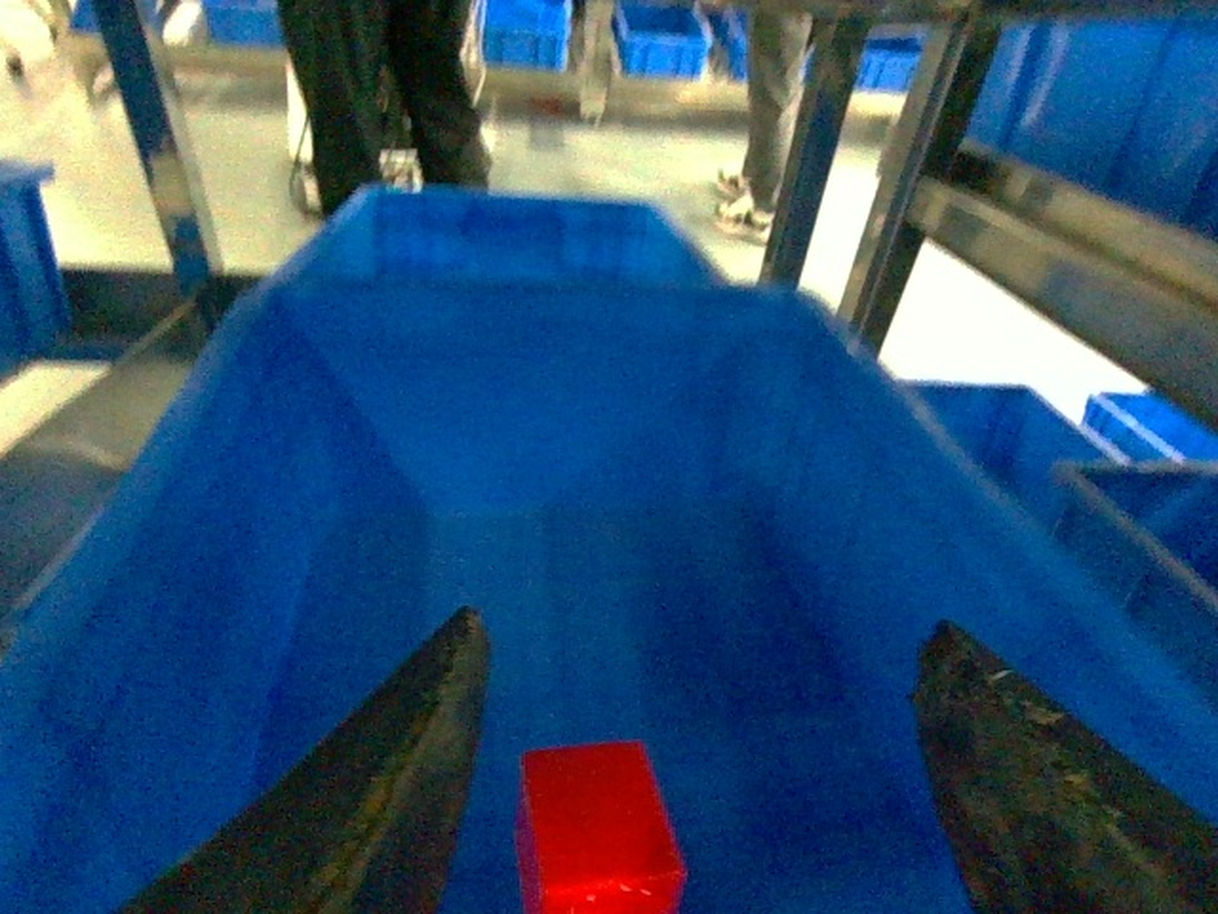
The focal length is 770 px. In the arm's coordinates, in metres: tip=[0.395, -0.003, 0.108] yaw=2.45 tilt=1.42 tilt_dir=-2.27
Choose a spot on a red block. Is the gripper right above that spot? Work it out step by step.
Red block: pixel (598, 852)
Going straight down, the gripper lands: below the picture
Offset right in the picture ≈ -0.006 m
Offset up in the picture ≈ 0.012 m
Picture right, in the arm's axes = (cos(yaw), sin(yaw)) = (cos(2.45), sin(2.45)) = (-0.770, 0.638)
Picture up, in the arm's axes = (-sin(yaw), cos(yaw)) = (-0.638, -0.770)
Move = offset right * picture right + offset up * picture up = -0.006 * (-0.770, 0.638) + 0.012 * (-0.638, -0.770) = (-0.003, -0.013) m
Target = tip + move = (0.395, -0.003) + (-0.003, -0.013) = (0.392, -0.016) m
Distance to move = sqrt((-0.003)^2 + (-0.013)^2) = 0.013 m
Lined up (within 0.02 m)? 0.013 < 0.02, so yes
